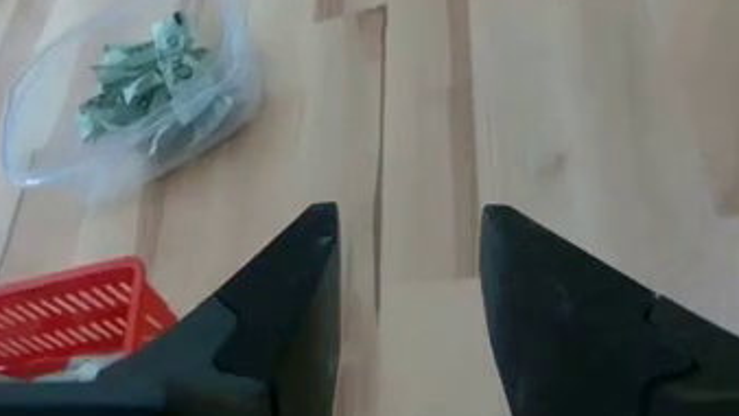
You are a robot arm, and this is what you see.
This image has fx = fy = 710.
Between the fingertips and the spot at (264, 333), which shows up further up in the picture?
The fingertips.
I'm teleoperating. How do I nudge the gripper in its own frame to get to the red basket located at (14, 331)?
Left by 6.4 inches, down by 5.8 inches and forward by 6.7 inches.
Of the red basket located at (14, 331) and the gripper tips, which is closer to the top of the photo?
The gripper tips.
